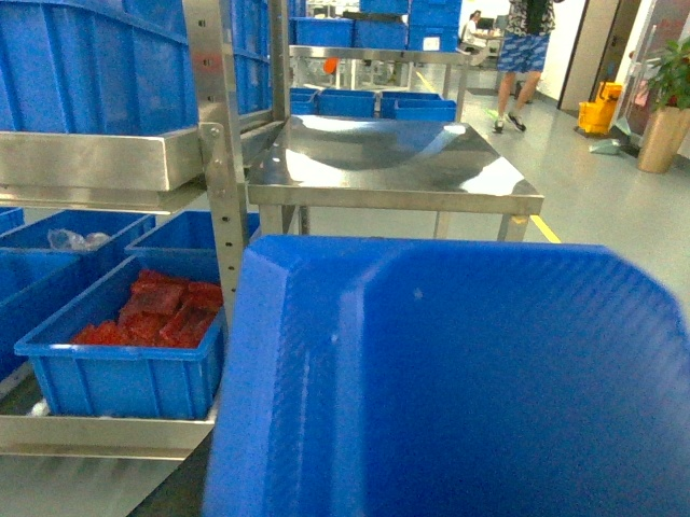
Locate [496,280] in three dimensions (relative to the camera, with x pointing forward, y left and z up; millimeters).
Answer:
(67, -22, -2)

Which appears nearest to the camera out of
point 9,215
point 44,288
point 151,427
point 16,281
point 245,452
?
point 245,452

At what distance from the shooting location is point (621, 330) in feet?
0.220

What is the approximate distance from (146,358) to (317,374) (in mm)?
839

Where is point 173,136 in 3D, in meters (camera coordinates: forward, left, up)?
(0.583, 0.244, 0.181)

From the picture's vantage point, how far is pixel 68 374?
0.827 meters

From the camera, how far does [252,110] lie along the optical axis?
3.908 ft

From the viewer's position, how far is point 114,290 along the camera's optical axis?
3.632 ft

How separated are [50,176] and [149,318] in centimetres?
56.1

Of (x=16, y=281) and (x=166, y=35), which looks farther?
(x=16, y=281)

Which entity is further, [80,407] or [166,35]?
[80,407]

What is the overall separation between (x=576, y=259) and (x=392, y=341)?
0.033 meters

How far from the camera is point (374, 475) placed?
5.4cm

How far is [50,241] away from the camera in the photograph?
142.4cm

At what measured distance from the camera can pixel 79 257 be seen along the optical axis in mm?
1196

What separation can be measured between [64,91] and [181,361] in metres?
0.479

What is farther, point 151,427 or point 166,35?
point 151,427

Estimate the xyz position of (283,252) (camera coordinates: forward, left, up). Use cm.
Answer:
(8.5, 1.4, 0.3)

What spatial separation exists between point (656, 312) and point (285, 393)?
59mm

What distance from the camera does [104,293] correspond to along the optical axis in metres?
1.064

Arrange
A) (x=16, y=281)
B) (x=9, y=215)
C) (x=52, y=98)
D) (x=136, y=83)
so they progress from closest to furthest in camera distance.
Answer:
(x=52, y=98)
(x=136, y=83)
(x=16, y=281)
(x=9, y=215)

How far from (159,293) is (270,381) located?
1192 mm

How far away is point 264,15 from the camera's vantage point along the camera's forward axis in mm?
1185
